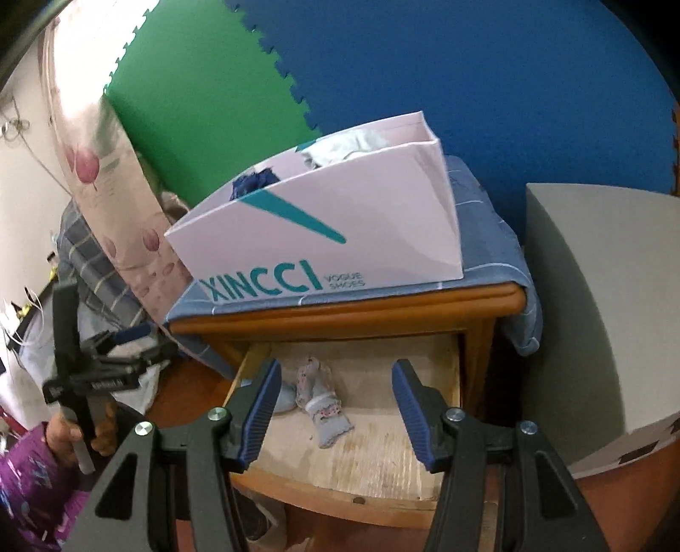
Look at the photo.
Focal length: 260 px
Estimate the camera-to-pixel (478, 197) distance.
280 mm.
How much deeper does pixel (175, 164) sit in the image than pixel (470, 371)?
382 mm.
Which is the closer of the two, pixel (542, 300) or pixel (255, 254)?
Pixel (255, 254).
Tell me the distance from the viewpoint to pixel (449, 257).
184 mm.
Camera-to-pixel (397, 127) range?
303 mm.
